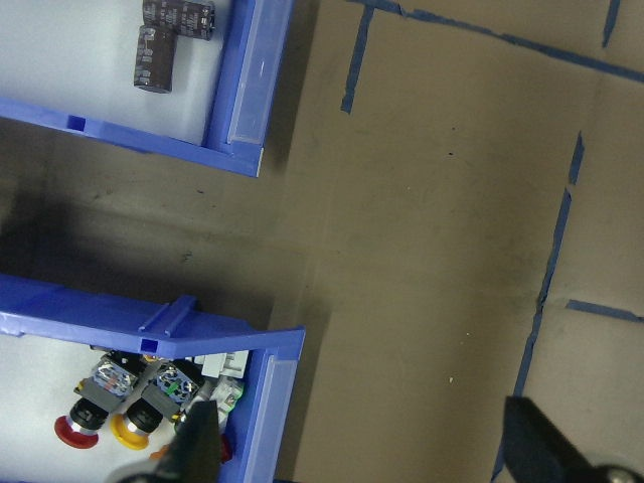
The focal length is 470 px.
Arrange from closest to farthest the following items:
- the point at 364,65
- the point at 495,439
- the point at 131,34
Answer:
the point at 131,34
the point at 364,65
the point at 495,439

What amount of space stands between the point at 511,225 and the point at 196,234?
0.306 metres

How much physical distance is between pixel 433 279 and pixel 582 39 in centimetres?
27.3

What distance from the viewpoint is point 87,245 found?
42.6cm

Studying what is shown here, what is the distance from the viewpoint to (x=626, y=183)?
18.42 inches

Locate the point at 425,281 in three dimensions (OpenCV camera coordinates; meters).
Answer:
(0.098, 0.040, 0.460)

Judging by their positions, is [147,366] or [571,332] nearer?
[147,366]

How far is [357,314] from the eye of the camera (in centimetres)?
45.7

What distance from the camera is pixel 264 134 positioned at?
0.348 metres

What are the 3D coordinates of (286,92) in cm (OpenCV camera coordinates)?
(-3.6, -13.6, 42.7)

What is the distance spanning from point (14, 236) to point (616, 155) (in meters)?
0.579

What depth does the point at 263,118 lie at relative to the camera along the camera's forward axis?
34.6 centimetres

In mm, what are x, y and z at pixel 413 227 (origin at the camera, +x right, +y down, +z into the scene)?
(85, -13, 453)

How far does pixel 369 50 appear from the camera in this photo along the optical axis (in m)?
0.430

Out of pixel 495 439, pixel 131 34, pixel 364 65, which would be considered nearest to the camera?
pixel 131 34

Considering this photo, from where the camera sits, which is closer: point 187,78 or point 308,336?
point 187,78

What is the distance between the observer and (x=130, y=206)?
42.6 cm

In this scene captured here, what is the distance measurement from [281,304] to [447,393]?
0.194m

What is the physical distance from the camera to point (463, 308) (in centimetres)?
46.6

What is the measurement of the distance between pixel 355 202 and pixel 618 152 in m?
0.270

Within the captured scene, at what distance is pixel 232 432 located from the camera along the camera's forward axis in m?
0.397

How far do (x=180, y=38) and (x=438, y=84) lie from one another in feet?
0.767
